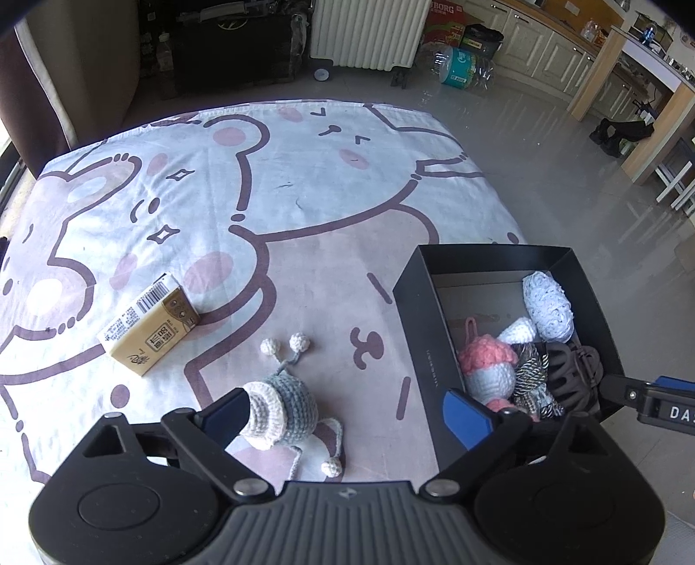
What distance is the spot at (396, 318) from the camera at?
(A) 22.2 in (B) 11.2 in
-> B
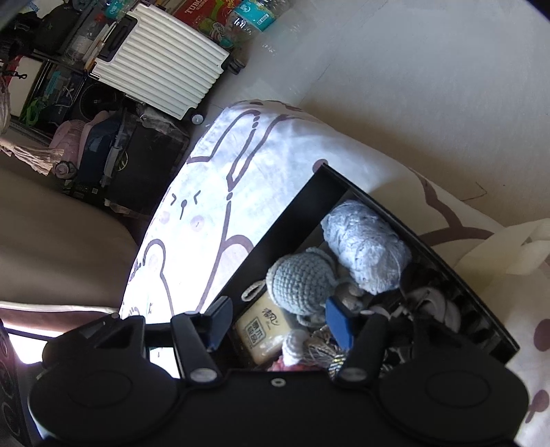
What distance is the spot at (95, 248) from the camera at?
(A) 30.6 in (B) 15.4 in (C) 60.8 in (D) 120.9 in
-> A
